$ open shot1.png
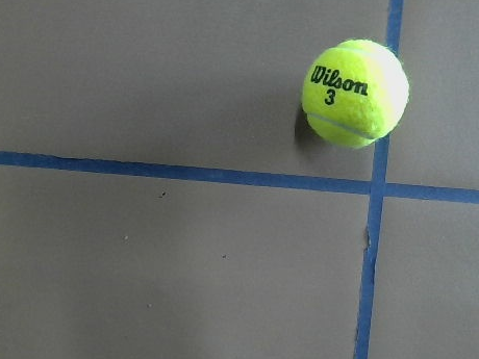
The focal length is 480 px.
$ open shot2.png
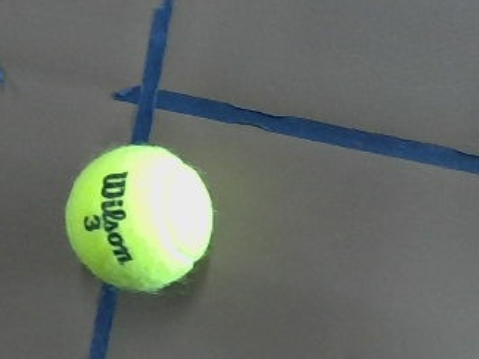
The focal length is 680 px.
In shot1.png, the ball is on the right.
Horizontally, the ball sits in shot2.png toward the left.
